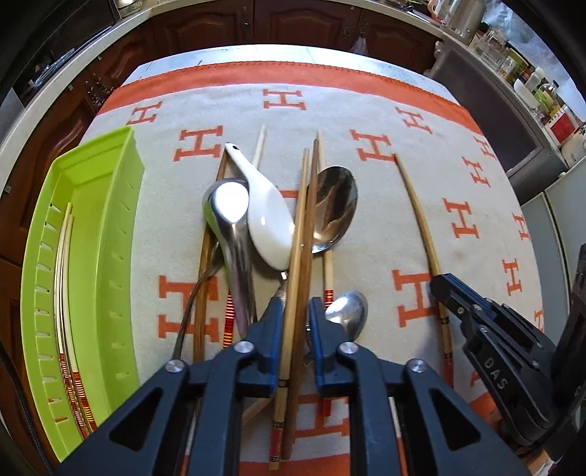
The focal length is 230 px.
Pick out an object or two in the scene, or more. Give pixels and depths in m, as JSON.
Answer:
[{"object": "green tray", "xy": [110, 220], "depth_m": 0.114}]

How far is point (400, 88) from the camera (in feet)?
0.879

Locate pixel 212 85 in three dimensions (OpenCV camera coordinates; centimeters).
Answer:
(-10.2, -21.1, 22.1)

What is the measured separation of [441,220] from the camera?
18.6cm

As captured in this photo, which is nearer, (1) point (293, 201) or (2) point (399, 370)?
(2) point (399, 370)

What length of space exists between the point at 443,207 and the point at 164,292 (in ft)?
0.865

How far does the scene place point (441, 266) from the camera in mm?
170

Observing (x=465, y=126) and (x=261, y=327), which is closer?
(x=261, y=327)

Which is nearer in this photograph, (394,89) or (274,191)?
(274,191)

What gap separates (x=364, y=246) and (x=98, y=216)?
23.7 centimetres

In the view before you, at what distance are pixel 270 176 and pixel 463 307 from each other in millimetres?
180

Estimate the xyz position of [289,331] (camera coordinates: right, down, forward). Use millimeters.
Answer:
(-1, 43, 112)

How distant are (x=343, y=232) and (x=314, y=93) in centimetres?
19.4

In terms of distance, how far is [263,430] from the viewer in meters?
0.117

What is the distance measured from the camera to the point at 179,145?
0.603 ft

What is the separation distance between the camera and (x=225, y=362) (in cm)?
6.7

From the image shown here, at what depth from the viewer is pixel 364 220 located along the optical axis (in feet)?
0.576

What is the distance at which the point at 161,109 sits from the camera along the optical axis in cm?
20.1
